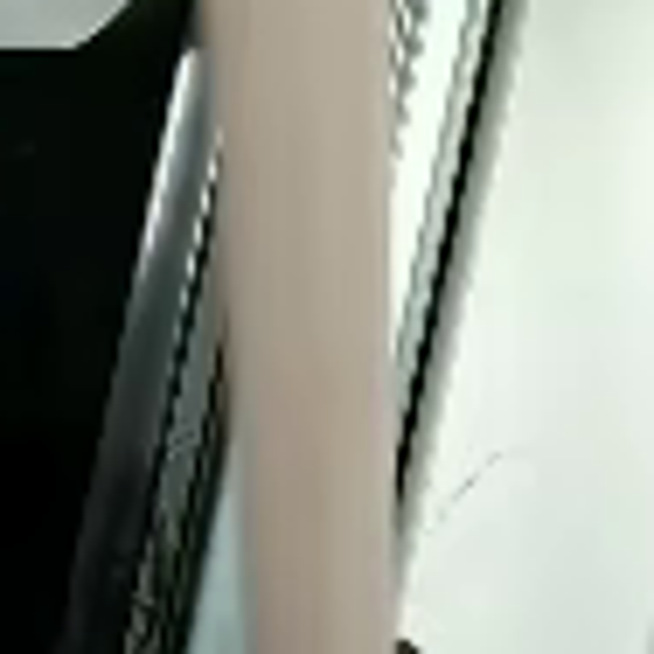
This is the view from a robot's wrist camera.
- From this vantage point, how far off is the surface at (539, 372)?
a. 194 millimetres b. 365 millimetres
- b. 365 millimetres
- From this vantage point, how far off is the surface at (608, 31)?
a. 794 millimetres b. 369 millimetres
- b. 369 millimetres
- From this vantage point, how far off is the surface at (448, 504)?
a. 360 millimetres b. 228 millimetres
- a. 360 millimetres
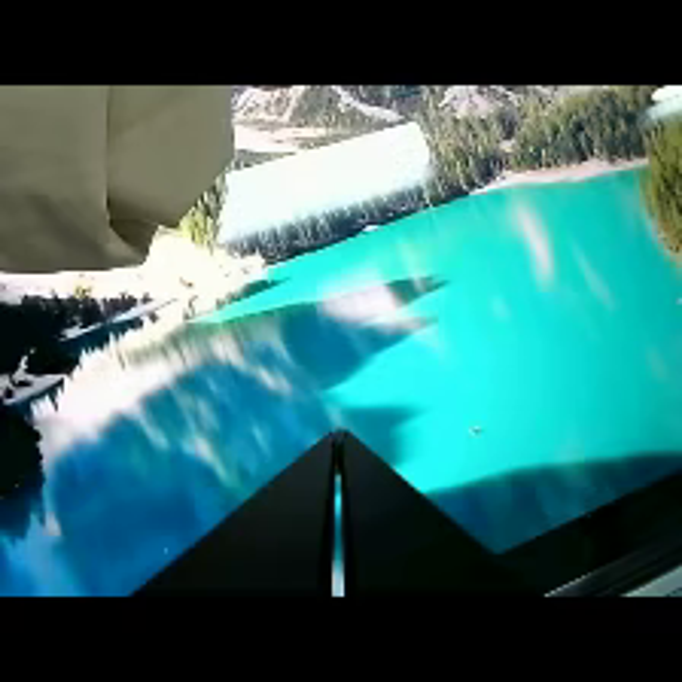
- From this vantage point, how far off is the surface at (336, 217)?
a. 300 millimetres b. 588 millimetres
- b. 588 millimetres
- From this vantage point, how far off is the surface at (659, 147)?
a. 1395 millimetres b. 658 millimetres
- b. 658 millimetres
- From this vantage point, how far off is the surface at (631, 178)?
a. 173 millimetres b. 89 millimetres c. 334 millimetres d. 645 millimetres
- d. 645 millimetres
